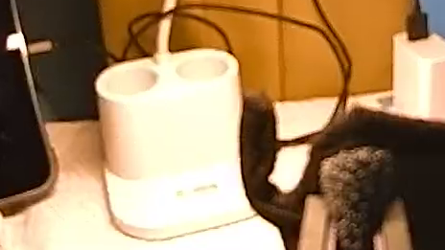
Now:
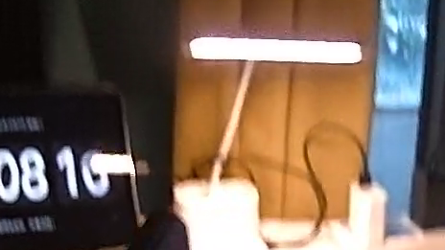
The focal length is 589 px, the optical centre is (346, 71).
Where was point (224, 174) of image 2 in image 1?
[178, 39]
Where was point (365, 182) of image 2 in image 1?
[418, 28]
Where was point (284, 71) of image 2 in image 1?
out of view
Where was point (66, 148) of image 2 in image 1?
out of view
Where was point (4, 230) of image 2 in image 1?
out of view
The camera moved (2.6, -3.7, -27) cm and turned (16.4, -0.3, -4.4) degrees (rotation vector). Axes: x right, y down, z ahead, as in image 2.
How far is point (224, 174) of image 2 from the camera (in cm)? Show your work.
Same point in image 1: (178, 39)
Lens distortion: too large to triangulate
Depth: about 66.3 cm
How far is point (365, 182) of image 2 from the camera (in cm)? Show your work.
Same point in image 1: (418, 28)
Lens distortion: small
Corrected for the turn = (418, 28) rotated by (-16.4, 0.3, 4.4) degrees = (419, 204)
Parallax in x = 419 - 365 = 54 px
Pixels from centre = 419 - 346 = 73 px
Depth = (focal length * move right - pixels from centre * move ahead) / parallax = (589 * 2.6 - 73 * (-27)) / 54 = (1531.4 - (-1971)) / 54 = 3502.4 / 54 = 64.9 cm
